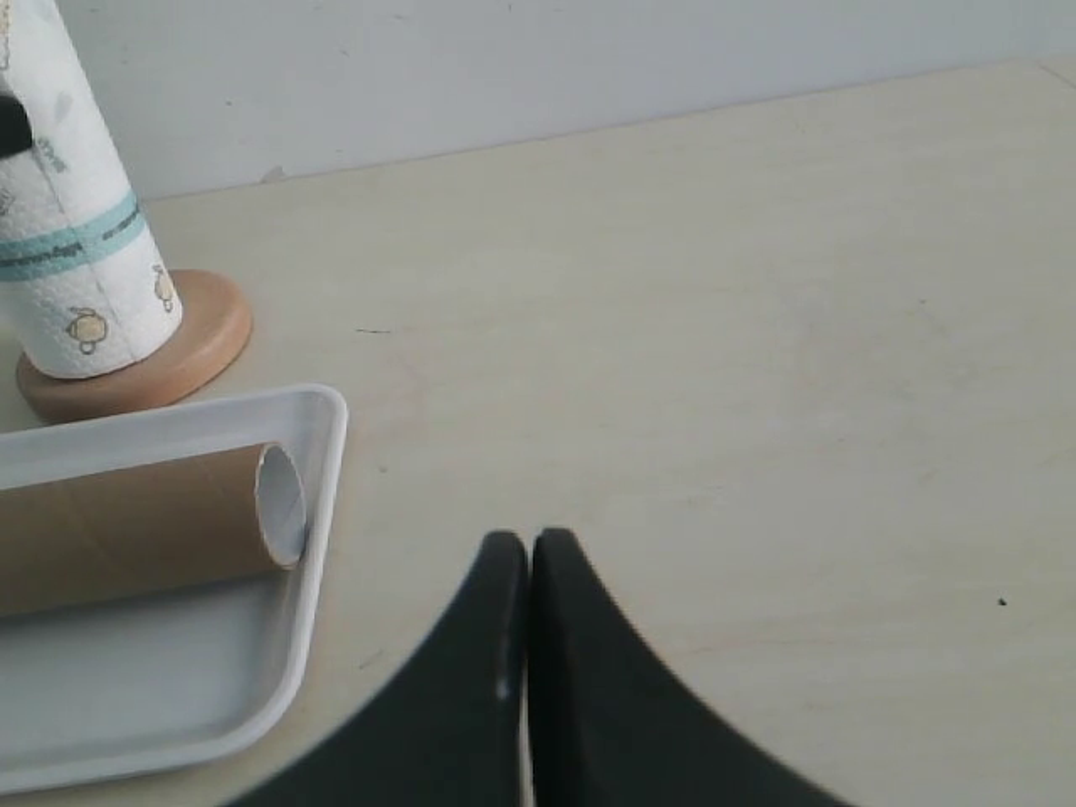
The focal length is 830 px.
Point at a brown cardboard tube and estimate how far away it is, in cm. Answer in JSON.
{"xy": [135, 530], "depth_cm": 30.7}
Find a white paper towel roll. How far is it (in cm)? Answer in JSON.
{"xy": [66, 217], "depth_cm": 38.7}
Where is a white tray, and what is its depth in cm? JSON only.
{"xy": [152, 675], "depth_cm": 31.5}
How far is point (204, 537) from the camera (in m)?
0.308
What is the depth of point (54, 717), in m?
0.307
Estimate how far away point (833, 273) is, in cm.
45.3
